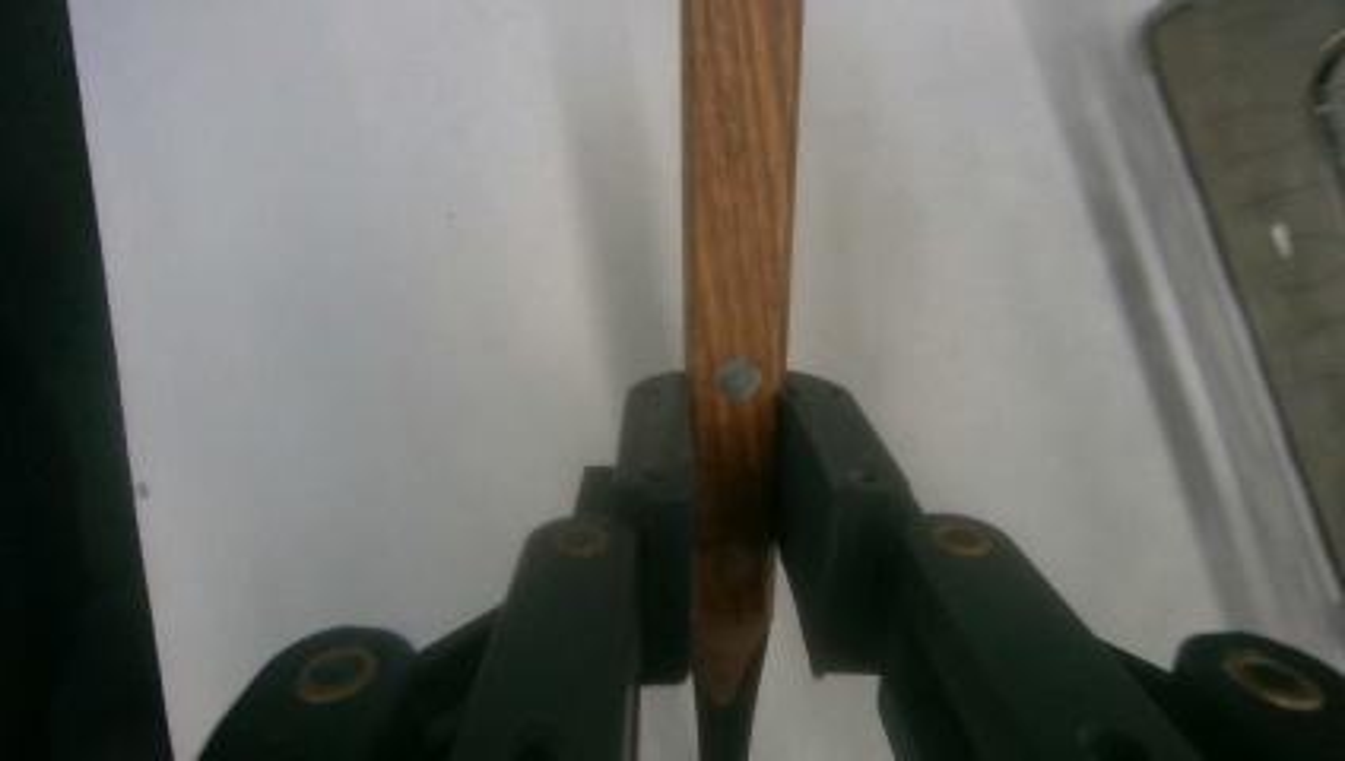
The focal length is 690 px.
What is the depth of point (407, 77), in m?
0.153
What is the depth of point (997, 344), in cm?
14.9
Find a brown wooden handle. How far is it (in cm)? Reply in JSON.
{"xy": [737, 204], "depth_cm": 8.1}
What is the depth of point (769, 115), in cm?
7.8
